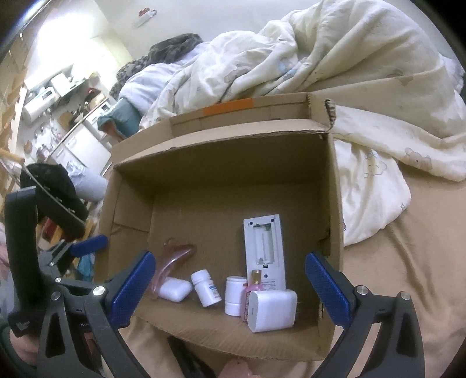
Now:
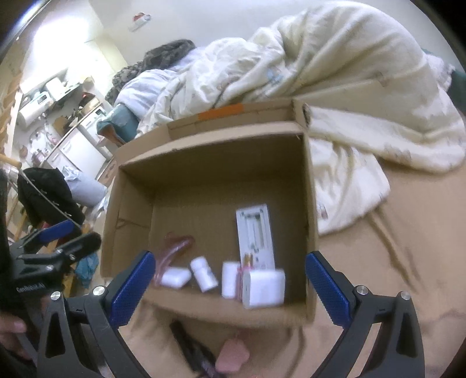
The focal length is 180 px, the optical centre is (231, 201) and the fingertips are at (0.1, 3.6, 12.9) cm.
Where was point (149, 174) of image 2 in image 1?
[147, 175]
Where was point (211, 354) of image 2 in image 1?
[212, 372]
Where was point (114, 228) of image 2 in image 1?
[109, 232]
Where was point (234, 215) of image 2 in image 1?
[241, 224]
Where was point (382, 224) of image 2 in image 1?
[401, 237]
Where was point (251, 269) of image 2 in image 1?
[258, 287]
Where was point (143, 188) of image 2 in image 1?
[141, 189]
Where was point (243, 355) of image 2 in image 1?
[246, 374]
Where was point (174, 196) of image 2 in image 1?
[175, 200]
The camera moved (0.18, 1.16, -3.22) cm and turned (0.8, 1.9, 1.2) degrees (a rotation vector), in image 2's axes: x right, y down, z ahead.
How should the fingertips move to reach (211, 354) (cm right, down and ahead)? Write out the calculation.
Match in image 1: (212, 372)
Lens distortion: too large to triangulate
Estimated depth ≈ 17.6 cm
Right of the camera ≈ -2.7 cm
Down from the camera ≈ 20.7 cm
From the fingertips = (right, down, depth) - fingertips = (-2.7, 20.7, 17.6) - (0.1, 3.6, 12.9) = (-2.8, 17.1, 4.7) cm
Between the fingers? no
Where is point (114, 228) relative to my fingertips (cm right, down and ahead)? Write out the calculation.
Match in image 1: (109, 232)
Lens distortion: too large to triangulate
Estimated depth ≈ 24.0 cm
Right of the camera ≈ -18.7 cm
Down from the camera ≈ 4.2 cm
From the fingertips = (right, down, depth) - fingertips = (-18.7, 4.2, 24.0) - (0.1, 3.6, 12.9) = (-18.8, 0.6, 11.1) cm
Between the fingers? no
